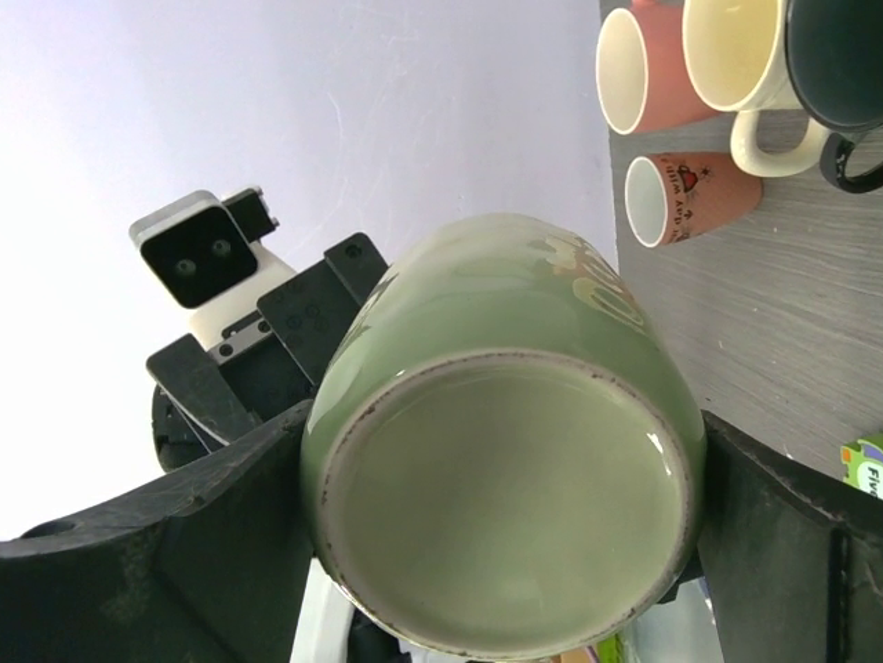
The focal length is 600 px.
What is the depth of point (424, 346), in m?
0.099
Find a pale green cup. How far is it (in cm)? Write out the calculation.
Pixel: (501, 449)
Opposite edges: (331, 575), (655, 335)
Span in the image = √((655 - 331)² + (575 - 335)²) = 403 px
True span ≈ 7.4 cm
Distance from the camera = focal length · true span / span in the image = 600 · 7.4 / 403 = 11.0 cm
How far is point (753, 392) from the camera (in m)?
0.520
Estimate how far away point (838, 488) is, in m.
0.088
